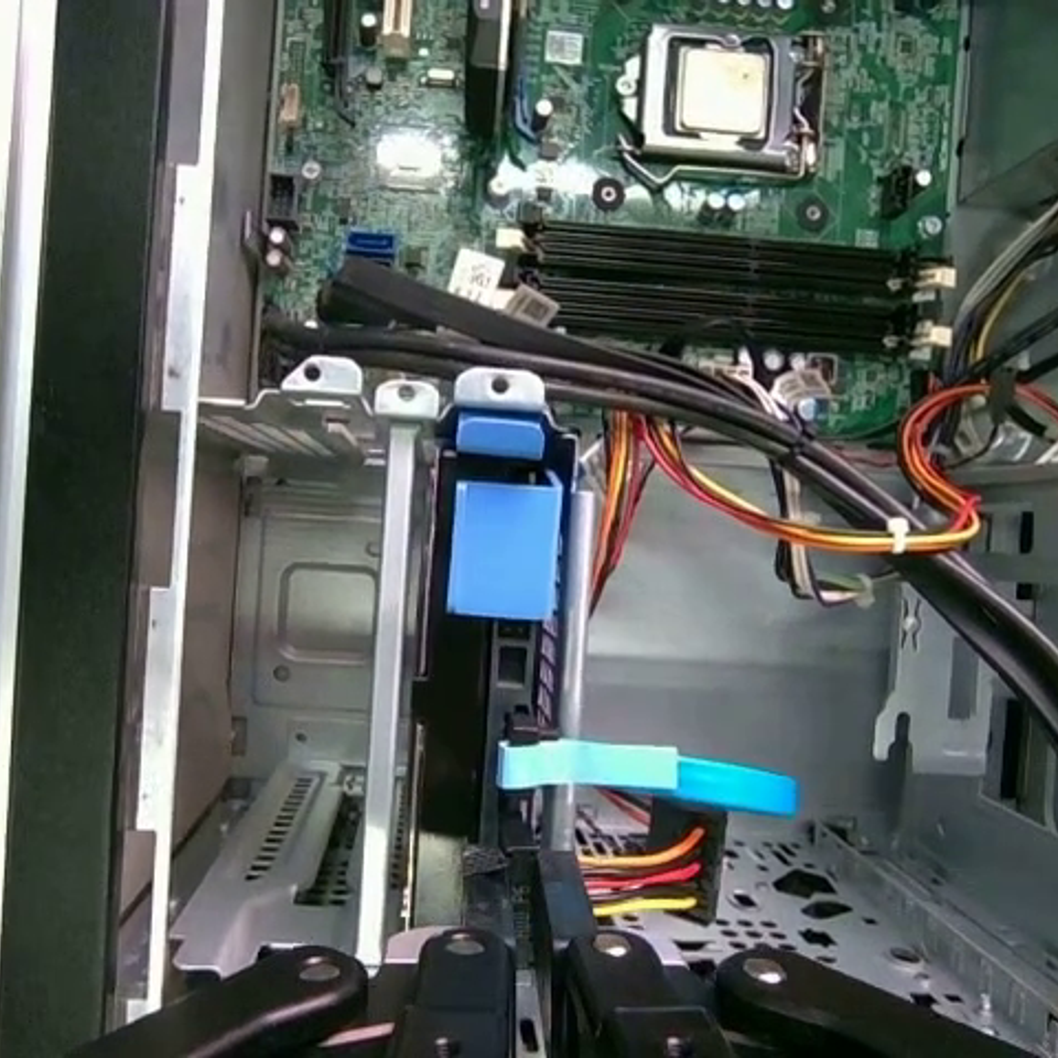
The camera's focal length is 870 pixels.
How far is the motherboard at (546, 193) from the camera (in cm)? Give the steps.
Physical size ≈ 24.2 cm
Edge pixels: (272, 174), (947, 221)
Apparent size = √((947 − 272)² + (221 − 174)²) = 677 px
Distance from the camera = focal length × physical size / apparent size = 870 × 24.2 / 677 = 31.1 cm
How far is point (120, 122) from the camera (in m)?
0.149
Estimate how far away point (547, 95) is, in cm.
30.8
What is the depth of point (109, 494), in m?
0.149
